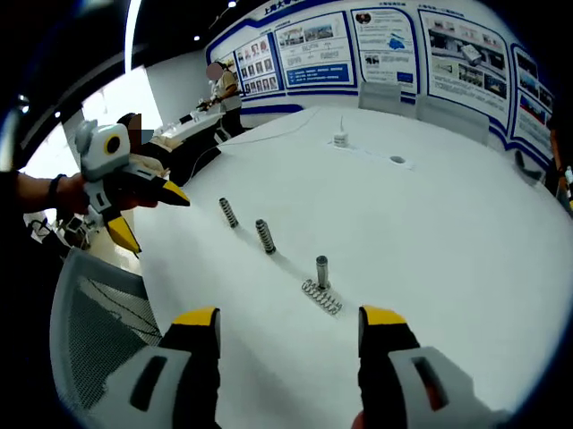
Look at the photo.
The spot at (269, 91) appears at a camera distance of nine feet.
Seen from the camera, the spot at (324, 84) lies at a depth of six feet.
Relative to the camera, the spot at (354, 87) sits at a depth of six feet.
